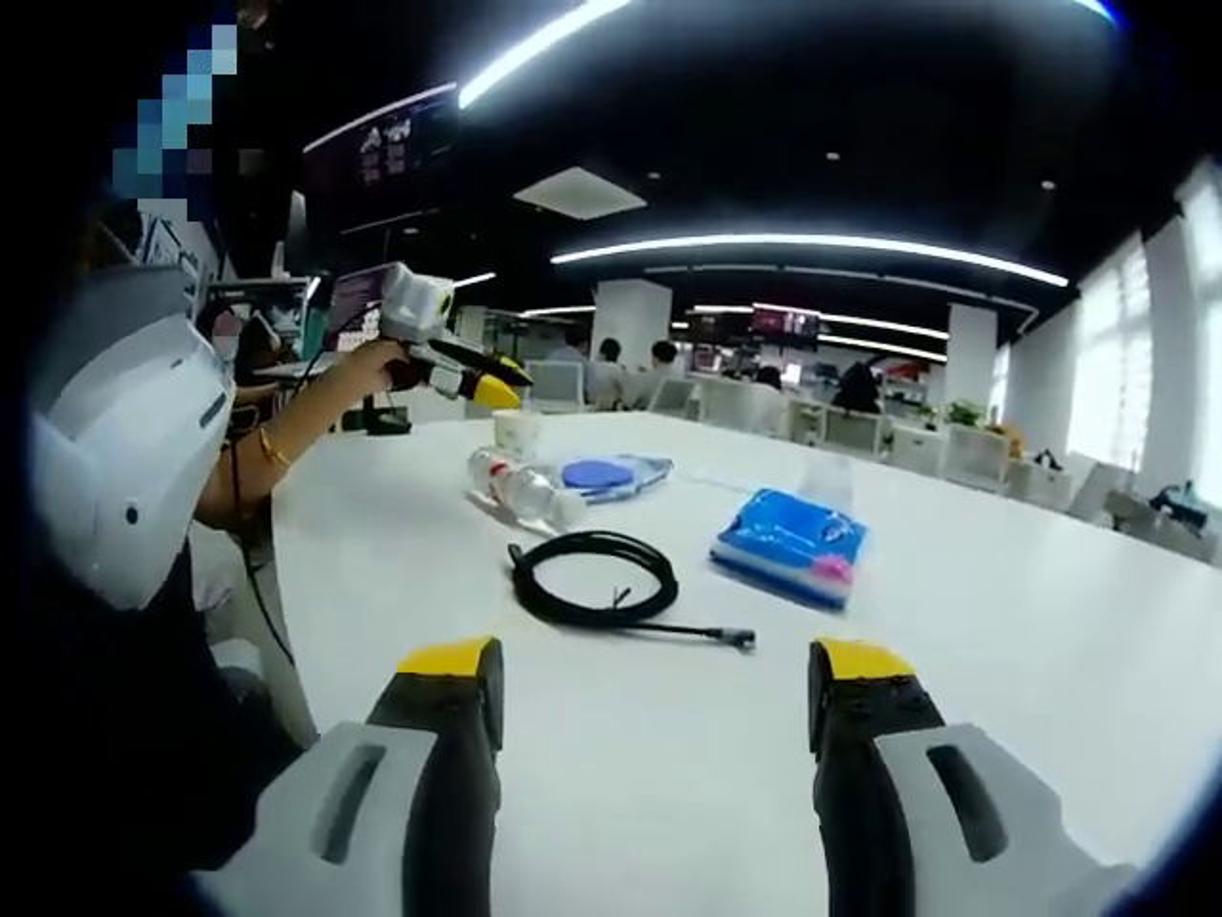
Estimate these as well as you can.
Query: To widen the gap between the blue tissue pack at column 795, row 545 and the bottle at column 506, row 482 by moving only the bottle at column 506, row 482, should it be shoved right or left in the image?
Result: left
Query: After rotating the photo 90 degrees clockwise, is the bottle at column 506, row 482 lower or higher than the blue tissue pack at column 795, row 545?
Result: higher
